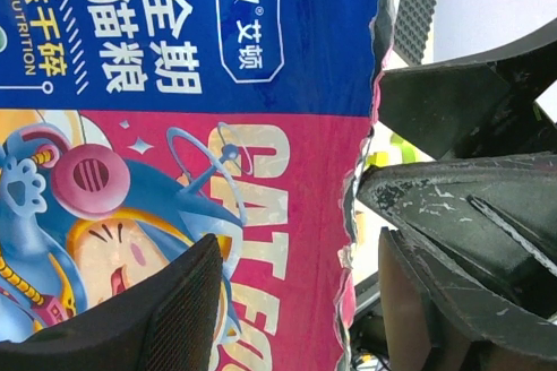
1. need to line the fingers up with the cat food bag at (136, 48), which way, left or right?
left
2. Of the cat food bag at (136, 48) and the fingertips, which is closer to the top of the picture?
the cat food bag at (136, 48)
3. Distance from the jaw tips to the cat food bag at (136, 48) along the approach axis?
roughly 8.4 cm
